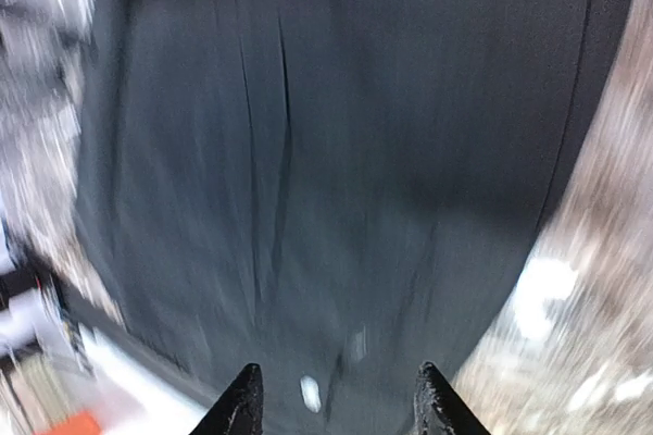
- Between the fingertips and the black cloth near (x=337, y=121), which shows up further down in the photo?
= the fingertips
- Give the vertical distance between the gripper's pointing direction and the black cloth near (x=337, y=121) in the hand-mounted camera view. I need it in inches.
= up: 1.8
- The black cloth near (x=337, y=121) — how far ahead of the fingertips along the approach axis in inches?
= 4.0
